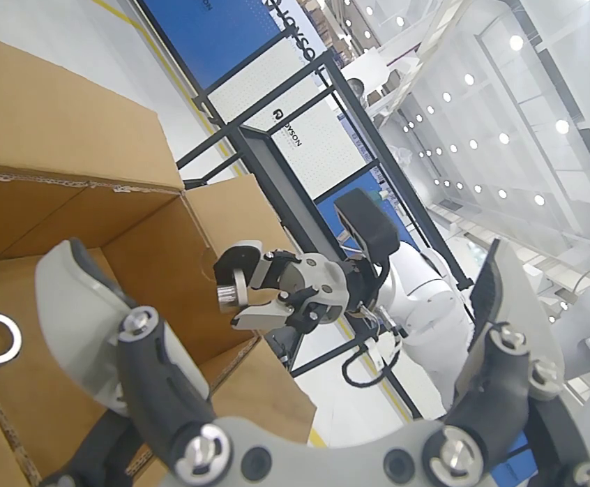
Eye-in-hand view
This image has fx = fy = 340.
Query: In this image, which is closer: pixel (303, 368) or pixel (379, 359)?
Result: Pixel (303, 368).
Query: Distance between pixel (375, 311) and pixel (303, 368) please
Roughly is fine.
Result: 84 centimeters.
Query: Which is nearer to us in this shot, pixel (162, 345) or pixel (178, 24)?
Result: Pixel (162, 345).
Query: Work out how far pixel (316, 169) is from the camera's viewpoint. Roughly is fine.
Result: 303 centimeters.
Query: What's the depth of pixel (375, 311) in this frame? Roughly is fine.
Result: 38 centimeters.
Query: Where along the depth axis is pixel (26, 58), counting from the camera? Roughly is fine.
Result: 30 centimeters.
